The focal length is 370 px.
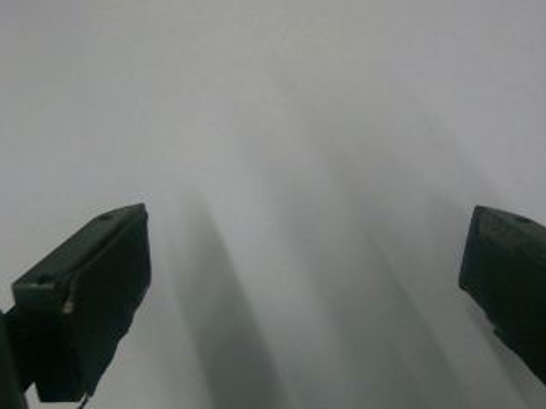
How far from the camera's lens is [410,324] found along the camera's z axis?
117 mm

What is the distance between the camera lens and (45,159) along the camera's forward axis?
5.90 inches

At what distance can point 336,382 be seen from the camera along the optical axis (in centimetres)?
11.1

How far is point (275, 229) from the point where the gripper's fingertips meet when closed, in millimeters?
21

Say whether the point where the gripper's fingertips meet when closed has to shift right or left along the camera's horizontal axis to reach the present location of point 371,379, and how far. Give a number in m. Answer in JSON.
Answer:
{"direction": "right", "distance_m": 0.022}

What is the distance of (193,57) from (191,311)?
0.371ft

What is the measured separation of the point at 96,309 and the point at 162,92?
116 millimetres

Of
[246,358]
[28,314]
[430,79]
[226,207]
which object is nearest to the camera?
[28,314]

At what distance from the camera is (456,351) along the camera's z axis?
0.371 ft

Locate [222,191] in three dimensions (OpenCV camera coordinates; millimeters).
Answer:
(-19, -5, 139)

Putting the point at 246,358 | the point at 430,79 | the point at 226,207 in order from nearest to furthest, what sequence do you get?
the point at 246,358, the point at 226,207, the point at 430,79

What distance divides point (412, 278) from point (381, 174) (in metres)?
0.040

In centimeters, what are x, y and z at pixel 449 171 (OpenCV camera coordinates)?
(6.6, -1.2, 13.9)

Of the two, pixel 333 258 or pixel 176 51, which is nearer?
pixel 333 258

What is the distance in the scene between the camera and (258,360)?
0.377 ft

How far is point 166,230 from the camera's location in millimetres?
134

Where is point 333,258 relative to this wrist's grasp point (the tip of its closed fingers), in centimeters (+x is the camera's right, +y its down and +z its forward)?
(1.4, 1.2, 1.5)

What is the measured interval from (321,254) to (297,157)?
40mm

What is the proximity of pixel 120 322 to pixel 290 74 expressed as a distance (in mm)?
124

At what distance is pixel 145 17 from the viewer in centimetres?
18.1

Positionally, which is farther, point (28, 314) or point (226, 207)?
point (226, 207)

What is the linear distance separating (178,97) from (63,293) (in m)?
0.116

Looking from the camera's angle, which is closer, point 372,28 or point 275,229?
point 275,229

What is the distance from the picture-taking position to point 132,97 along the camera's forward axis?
0.161m

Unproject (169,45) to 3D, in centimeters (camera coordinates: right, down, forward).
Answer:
(-4.8, -7.5, 17.3)

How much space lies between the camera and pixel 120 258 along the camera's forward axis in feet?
0.253

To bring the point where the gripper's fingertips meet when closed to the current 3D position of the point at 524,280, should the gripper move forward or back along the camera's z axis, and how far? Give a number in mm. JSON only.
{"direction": "back", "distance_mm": 38}
